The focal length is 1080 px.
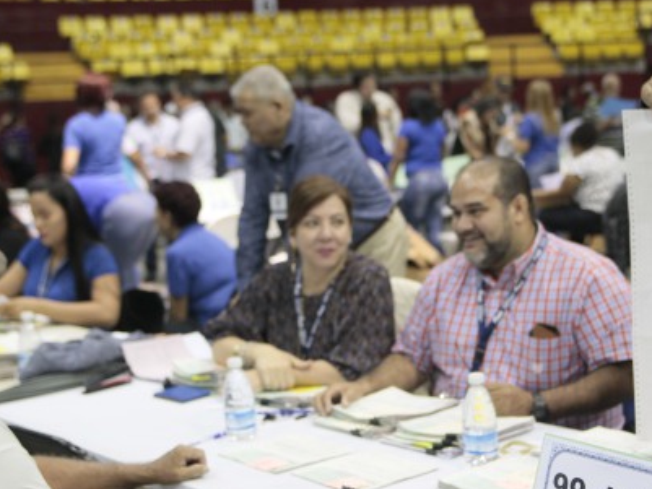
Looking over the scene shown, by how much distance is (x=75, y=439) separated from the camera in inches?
116

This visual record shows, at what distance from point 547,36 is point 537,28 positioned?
345 mm

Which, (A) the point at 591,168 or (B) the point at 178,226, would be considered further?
(A) the point at 591,168

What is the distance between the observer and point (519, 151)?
28.9 ft

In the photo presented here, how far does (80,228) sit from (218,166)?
22.9ft

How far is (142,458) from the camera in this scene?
8.94ft

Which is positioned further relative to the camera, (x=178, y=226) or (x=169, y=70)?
(x=169, y=70)

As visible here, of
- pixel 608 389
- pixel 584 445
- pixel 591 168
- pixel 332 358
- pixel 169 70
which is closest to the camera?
pixel 584 445

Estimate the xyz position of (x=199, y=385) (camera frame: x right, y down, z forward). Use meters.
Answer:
(-0.39, 0.43, 3.33)

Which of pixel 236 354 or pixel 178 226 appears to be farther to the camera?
pixel 178 226

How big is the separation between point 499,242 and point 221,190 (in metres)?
5.00

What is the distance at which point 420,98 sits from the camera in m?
8.98

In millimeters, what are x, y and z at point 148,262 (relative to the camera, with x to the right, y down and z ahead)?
(-1498, 156, 9370)

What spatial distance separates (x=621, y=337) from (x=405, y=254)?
6.95 ft

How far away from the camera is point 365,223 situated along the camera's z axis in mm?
4718

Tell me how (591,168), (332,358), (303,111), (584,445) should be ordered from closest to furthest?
(584,445), (332,358), (303,111), (591,168)

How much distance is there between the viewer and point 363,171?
475cm

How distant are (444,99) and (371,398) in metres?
15.4

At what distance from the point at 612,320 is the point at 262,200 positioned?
2.21 metres

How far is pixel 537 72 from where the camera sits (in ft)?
60.7

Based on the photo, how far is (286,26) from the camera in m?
18.4

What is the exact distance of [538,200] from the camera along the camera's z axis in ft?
25.2

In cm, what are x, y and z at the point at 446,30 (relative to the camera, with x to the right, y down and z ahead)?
(209, -373, 1874)
